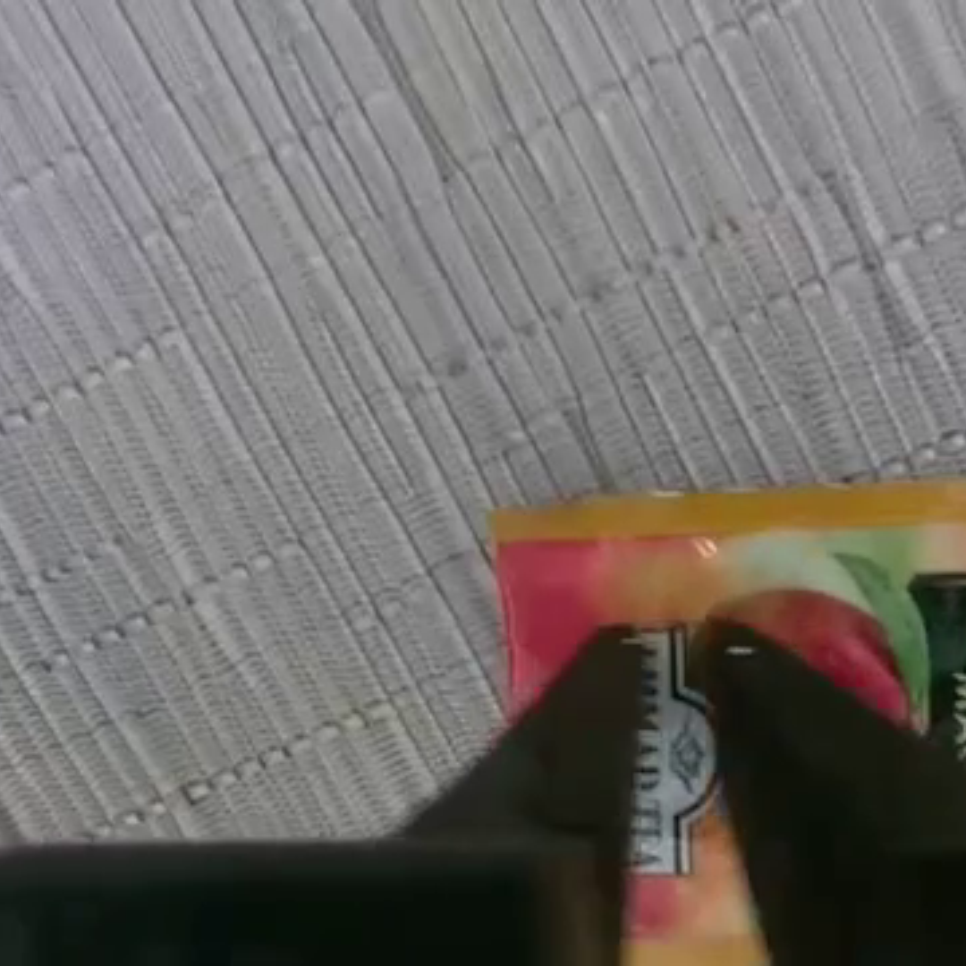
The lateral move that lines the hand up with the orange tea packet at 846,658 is 0.8 inches right.
